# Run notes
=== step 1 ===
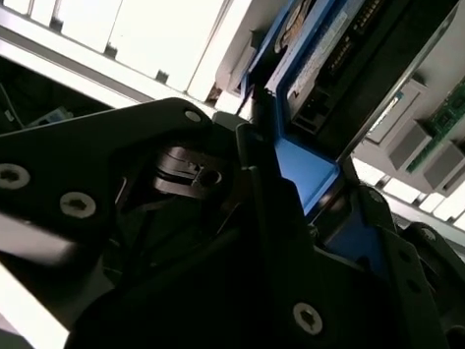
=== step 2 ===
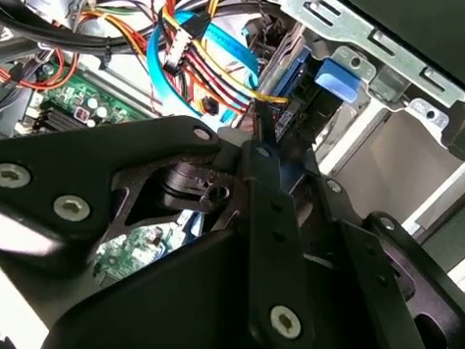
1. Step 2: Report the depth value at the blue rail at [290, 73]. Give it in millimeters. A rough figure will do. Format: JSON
{"answer_mm": 154}
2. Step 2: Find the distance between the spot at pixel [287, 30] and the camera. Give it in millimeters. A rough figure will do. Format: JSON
{"answer_mm": 254}
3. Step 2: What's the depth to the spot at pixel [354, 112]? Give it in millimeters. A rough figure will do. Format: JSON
{"answer_mm": 157}
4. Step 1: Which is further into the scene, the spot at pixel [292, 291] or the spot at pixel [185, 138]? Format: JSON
{"answer": "spot at pixel [185, 138]"}
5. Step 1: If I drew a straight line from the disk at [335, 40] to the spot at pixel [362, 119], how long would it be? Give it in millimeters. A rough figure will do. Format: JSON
{"answer_mm": 25}
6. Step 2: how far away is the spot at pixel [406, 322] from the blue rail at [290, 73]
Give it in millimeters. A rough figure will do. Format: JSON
{"answer_mm": 106}
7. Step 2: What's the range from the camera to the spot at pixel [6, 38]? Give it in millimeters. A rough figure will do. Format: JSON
{"answer_mm": 254}
